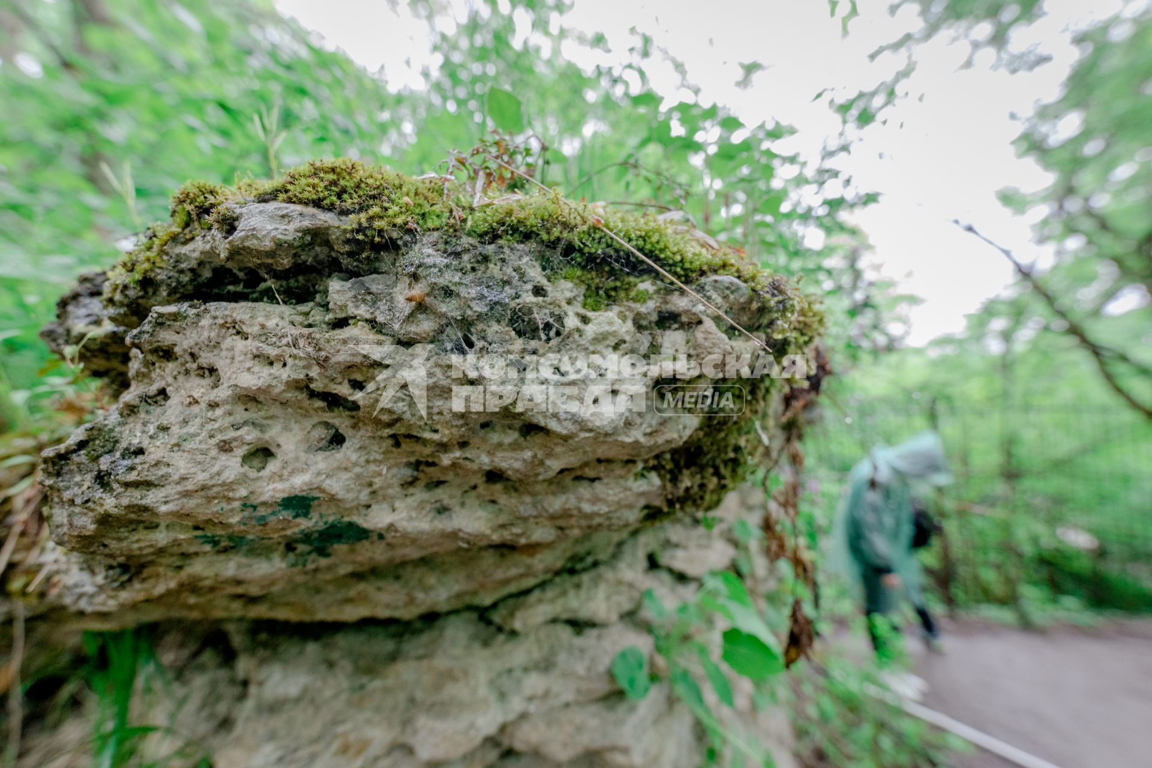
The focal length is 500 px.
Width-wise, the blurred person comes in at 0.6 meters.
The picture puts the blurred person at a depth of 3.2 meters.
